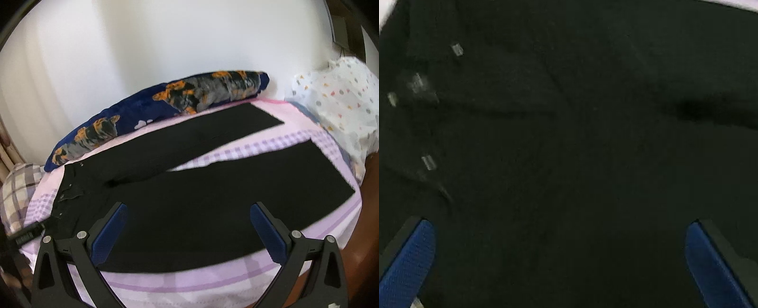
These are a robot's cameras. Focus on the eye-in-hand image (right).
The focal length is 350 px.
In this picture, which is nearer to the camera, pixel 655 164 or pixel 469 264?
pixel 469 264

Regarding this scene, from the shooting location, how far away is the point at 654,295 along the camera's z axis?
0.605 ft

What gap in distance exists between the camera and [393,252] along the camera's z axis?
0.289 feet

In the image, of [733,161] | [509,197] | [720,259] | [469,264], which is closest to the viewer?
[720,259]

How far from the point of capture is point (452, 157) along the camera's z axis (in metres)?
0.218

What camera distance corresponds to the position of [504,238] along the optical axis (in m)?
0.194

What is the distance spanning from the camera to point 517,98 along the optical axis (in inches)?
9.64

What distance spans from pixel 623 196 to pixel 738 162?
3.70 inches

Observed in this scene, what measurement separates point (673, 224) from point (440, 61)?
21.0 cm

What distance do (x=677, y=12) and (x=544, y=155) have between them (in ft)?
0.607

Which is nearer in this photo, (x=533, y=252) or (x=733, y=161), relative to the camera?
(x=533, y=252)

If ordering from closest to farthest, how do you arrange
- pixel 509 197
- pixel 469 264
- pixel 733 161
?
pixel 469 264, pixel 509 197, pixel 733 161

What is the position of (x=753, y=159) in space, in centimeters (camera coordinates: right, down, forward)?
(13.8, 0.7, 24.0)

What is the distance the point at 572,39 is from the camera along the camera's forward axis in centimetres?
27.0

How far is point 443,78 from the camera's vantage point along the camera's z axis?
0.251 m

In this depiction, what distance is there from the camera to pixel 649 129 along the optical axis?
0.801 ft

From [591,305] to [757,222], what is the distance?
0.421 ft

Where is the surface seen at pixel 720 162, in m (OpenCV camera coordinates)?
(0.108, 0.008, 0.235)

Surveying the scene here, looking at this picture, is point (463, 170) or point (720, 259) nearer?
point (720, 259)

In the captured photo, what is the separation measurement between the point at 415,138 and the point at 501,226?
3.37 inches

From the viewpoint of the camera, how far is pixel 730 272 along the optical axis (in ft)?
0.270

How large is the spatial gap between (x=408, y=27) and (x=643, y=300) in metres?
0.285

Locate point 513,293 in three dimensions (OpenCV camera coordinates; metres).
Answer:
(-0.029, 0.075, 0.177)
